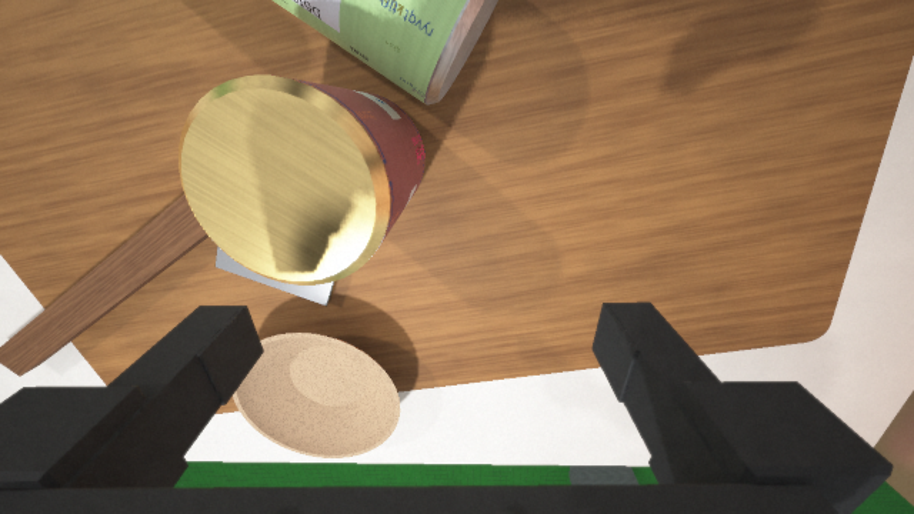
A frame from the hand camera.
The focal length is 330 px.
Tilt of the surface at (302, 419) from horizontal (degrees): 39
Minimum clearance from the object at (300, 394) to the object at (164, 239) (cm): 8.0
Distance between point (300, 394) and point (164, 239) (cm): 16.0
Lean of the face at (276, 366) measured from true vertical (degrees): 52
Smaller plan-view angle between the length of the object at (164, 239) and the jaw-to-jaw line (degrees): 32
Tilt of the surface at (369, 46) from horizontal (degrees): 54
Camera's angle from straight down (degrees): 24
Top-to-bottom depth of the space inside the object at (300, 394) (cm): 2.6
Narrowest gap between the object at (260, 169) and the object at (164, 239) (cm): 6.1
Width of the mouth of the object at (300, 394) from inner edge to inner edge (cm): 12.4
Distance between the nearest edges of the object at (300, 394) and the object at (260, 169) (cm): 8.5
